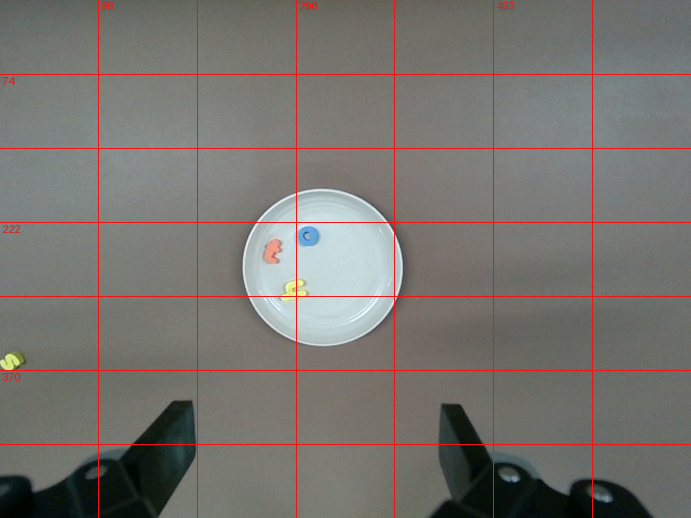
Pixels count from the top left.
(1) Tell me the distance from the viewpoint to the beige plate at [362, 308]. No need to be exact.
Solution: About 54 centimeters.
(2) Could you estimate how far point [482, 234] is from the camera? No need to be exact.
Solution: About 54 centimeters.
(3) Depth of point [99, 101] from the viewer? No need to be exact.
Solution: About 51 centimeters.
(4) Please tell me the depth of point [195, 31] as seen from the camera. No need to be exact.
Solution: About 50 centimeters.
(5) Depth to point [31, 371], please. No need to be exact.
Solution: About 57 centimeters.
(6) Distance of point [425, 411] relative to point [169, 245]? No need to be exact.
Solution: About 41 centimeters.
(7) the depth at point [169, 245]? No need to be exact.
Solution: About 54 centimeters.
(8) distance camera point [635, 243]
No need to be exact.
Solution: About 54 centimeters.
